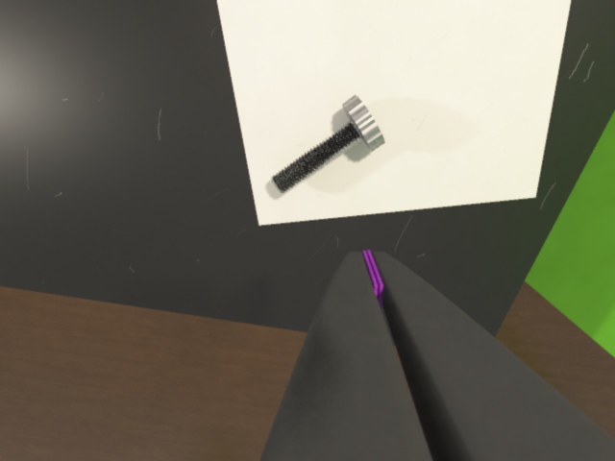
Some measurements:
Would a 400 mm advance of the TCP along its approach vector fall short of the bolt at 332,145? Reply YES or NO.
NO
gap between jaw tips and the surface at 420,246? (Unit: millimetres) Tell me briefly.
roughly 250 mm
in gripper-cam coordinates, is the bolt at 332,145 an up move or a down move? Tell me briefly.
Needs to go up.
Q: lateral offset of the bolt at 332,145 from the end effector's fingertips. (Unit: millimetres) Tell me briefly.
Roughly 3 mm left for the bolt at 332,145.
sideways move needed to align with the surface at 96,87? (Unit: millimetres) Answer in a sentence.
I'd say 219 mm left.
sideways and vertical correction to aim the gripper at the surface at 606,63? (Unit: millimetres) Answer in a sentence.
Slide 236 mm right and 86 mm up.
